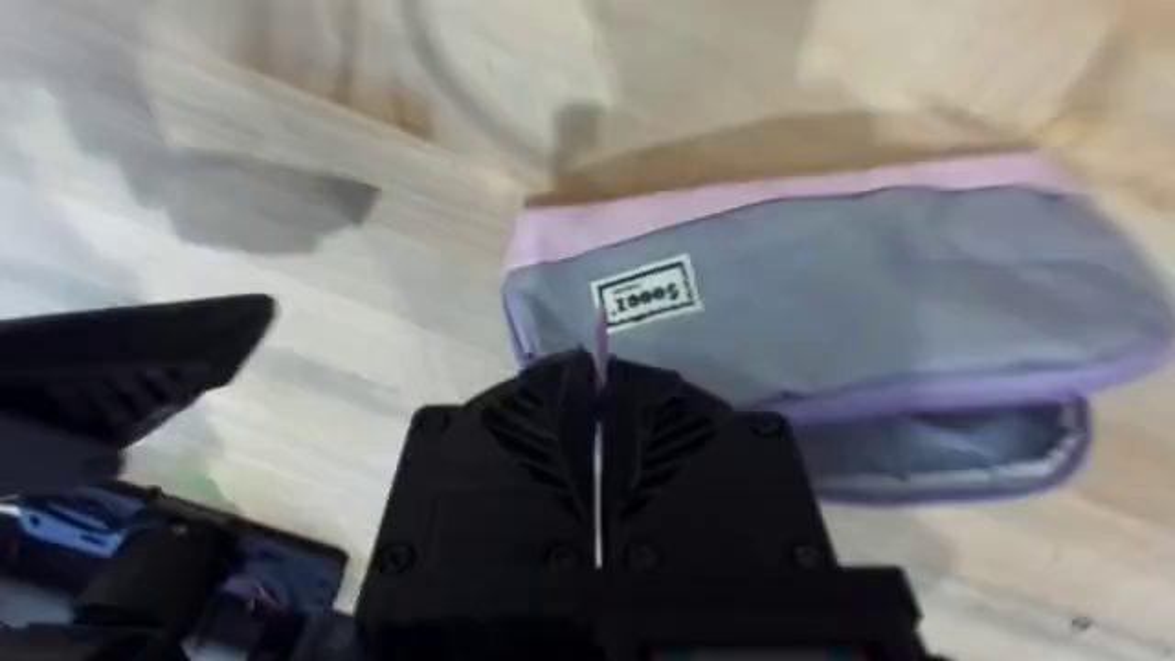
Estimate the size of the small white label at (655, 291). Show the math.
True size ≈ 3.6 cm
Edge pixels: (598, 306), (694, 282)
Size in pixels = sqrt((694 - 598)^2 + (306 - 282)^2) = 99 px
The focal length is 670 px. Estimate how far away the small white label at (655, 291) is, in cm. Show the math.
Depth = focal length * true size / size in pixels = 670 * 3.6 / 99 = 24.4 cm
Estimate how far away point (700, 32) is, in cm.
23.6
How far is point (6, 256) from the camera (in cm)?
32.1
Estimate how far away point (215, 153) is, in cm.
28.0
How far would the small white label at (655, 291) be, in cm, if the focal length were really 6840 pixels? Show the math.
Depth = focal length * true size / size in pixels = 6840 * 3.6 / 99 = 248.7 cm
